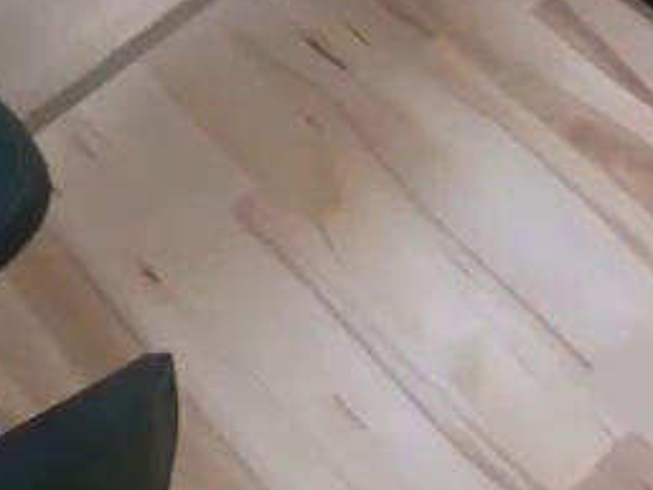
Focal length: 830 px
In camera coordinates, point (562, 374) has a depth of 0.383 m.
From where the picture was taken, point (100, 158) is about 0.457 m away.
From the camera's viewpoint, the farther of point (453, 379) and point (74, 194) is point (74, 194).
Point (407, 6) is at a depth of 0.471 m.
Point (453, 379) and point (74, 194) sit about 0.225 m from each other.
The camera is separated from point (11, 364) by 0.417 m.
Point (491, 242) lies at roughly 0.412 m from the camera.
Measured in 3D, the distance from point (562, 374) to point (491, 242) is 0.074 m.
